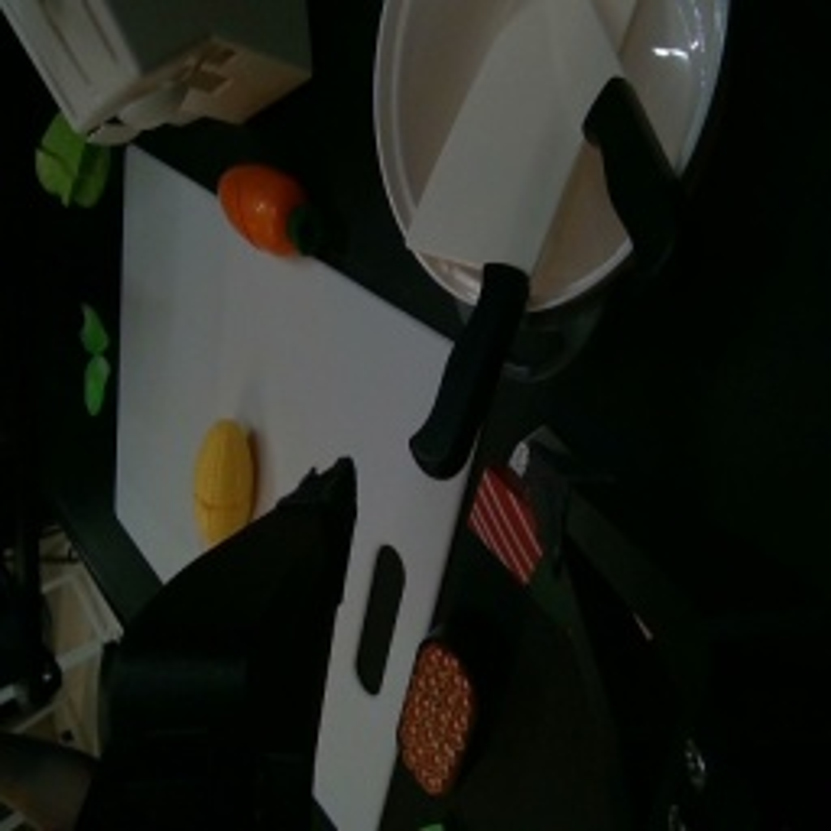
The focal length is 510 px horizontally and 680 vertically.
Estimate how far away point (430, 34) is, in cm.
19.0
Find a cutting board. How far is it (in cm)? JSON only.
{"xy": [319, 368], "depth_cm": 30.7}
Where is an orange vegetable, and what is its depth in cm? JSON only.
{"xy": [267, 206], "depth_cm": 28.4}
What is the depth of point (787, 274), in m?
0.160
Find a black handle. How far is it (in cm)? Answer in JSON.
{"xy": [449, 433], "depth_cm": 14.4}
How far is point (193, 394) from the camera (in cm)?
40.4
